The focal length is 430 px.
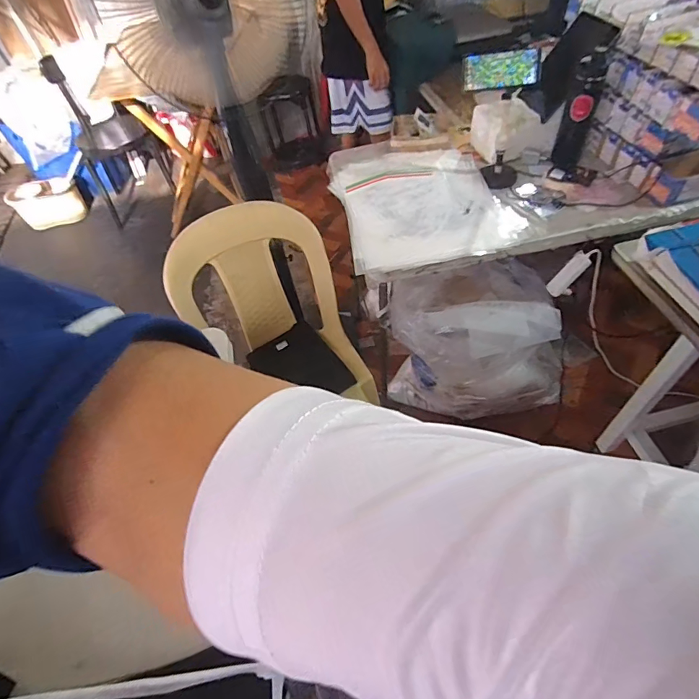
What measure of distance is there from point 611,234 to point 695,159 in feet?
1.089

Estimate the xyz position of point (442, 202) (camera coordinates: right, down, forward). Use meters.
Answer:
(0.255, -0.404, 1.192)

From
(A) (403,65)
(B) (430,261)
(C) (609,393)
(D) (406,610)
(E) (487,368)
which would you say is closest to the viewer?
(D) (406,610)

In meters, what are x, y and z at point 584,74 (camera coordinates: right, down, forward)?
(0.600, -0.702, 1.107)

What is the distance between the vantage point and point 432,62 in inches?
77.40

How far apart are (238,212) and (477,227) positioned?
64.0 centimetres

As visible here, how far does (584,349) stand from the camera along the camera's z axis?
69.11 inches

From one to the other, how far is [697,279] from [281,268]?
1.198m

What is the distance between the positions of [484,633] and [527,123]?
1425mm

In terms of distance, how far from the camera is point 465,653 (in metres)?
0.101

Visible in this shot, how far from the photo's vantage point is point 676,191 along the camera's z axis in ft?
3.540

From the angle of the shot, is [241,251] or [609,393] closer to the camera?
[241,251]

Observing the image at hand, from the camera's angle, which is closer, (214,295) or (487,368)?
(487,368)

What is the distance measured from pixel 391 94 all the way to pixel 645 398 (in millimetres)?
1525

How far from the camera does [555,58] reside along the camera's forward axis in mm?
1351

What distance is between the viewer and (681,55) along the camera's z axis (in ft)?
3.187

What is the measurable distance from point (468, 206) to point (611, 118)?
1.598 feet

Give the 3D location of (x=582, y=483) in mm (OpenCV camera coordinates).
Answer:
(62, 35, 114)

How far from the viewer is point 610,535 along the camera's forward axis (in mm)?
100

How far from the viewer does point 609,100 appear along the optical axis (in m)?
1.185

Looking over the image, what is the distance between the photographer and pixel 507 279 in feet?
4.823

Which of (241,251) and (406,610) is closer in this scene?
(406,610)

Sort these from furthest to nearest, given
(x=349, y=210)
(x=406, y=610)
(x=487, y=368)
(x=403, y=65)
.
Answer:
(x=403, y=65), (x=487, y=368), (x=349, y=210), (x=406, y=610)
